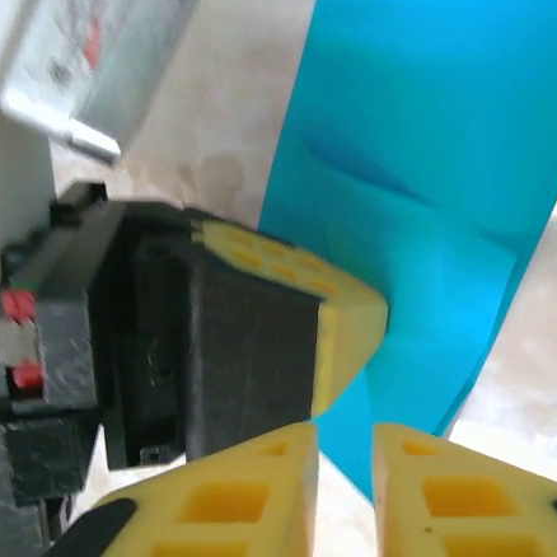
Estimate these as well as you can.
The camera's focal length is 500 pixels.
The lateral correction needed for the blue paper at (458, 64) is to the right.
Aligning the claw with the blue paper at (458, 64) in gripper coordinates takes 0.03 m to the right and 0.06 m up.
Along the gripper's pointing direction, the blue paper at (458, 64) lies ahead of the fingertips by 0.09 m.
